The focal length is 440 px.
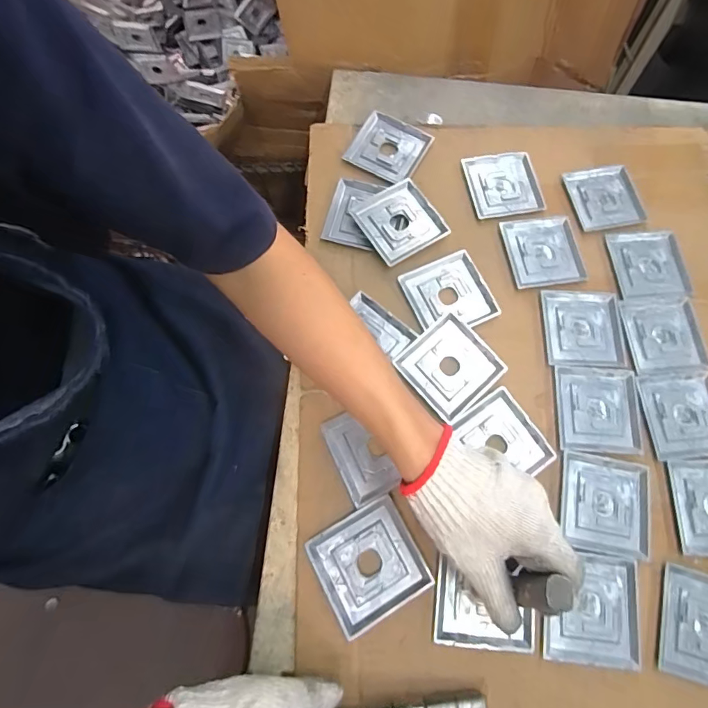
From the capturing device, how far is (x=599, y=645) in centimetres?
39.0

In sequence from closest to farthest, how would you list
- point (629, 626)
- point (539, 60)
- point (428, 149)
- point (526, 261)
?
point (629, 626)
point (526, 261)
point (428, 149)
point (539, 60)

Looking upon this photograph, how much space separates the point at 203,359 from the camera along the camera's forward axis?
1.656 feet

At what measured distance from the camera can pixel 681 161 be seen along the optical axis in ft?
1.78

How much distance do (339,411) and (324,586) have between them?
159 millimetres

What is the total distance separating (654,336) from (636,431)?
0.385ft

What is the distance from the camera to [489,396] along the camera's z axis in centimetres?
46.0

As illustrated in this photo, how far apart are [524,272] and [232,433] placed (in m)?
0.38

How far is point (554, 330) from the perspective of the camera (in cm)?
48.3

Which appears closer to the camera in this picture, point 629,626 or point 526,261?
point 629,626

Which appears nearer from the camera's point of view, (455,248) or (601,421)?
(601,421)

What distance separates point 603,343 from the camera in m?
0.47

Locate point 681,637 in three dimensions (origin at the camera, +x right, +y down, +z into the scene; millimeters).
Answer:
(305, 262, 390)

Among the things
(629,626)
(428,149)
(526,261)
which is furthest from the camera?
(428,149)

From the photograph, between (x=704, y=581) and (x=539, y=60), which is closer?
(x=704, y=581)

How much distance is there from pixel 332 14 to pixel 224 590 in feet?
2.60

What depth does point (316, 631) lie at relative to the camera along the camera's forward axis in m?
0.41

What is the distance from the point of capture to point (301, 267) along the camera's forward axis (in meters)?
0.34

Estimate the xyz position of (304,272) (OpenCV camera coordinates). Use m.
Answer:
(-0.035, -0.063, 0.339)

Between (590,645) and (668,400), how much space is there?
25.7 centimetres

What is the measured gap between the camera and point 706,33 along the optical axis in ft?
3.59

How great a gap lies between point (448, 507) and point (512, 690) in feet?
0.68

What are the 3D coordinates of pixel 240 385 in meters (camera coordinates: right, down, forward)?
(-0.122, 0.033, 0.511)
